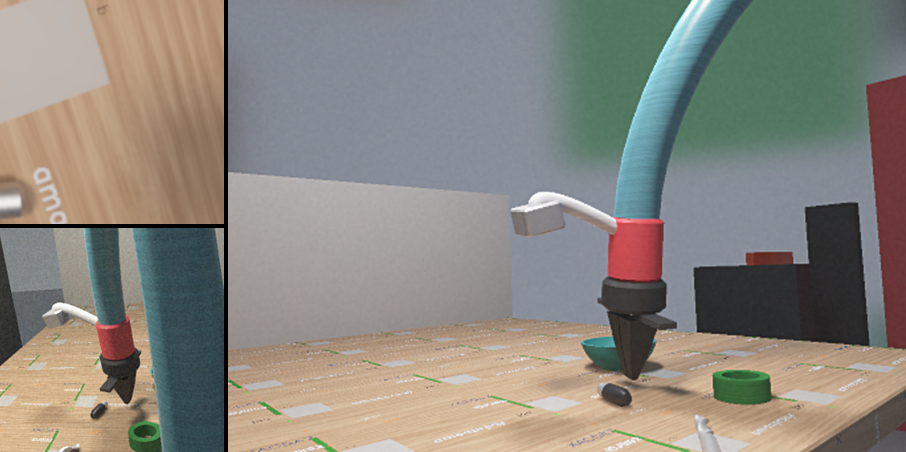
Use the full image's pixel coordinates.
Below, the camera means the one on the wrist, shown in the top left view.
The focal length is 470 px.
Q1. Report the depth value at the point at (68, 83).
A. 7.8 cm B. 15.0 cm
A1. B

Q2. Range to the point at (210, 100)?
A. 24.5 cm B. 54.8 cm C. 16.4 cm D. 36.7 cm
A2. C

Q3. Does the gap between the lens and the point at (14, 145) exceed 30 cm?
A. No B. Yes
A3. A

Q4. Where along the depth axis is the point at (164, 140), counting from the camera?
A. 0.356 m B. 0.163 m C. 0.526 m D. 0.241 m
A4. B

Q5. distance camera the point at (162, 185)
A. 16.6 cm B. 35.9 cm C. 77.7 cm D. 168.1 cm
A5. A

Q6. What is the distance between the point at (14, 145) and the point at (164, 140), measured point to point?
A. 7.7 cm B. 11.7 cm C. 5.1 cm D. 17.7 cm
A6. C

